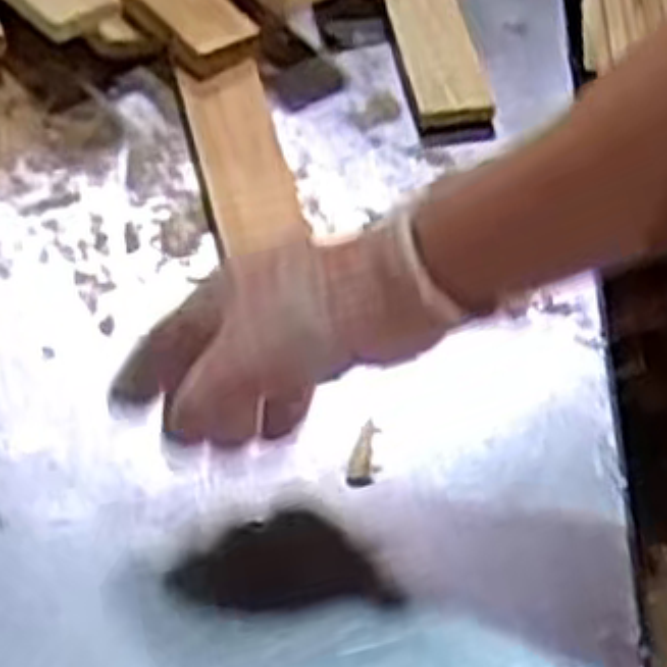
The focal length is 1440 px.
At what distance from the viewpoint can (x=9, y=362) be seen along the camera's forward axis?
783 millimetres

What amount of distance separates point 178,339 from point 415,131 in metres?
0.347

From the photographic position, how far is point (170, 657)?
65.7cm

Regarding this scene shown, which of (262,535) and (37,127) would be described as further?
(37,127)

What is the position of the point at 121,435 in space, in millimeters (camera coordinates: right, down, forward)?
(-106, 51, 734)

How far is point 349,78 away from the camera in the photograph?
977 millimetres

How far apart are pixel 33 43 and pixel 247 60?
138mm

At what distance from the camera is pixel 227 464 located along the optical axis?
70.8 cm

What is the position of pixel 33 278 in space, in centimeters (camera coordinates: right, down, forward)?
(-17.0, -3.1, 83.0)

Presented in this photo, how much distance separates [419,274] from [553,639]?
7.68 inches

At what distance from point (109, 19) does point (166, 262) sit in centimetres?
19.8

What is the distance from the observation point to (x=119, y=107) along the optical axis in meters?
0.946

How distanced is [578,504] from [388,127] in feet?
1.045

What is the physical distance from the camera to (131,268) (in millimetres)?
834

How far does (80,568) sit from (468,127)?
39.7cm

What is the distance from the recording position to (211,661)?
25.83 inches

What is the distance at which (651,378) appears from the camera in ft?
4.879

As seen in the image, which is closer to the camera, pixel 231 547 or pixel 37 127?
pixel 231 547

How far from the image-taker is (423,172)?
0.906m

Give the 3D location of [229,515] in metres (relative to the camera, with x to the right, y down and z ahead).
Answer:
(-0.050, 0.088, 0.706)
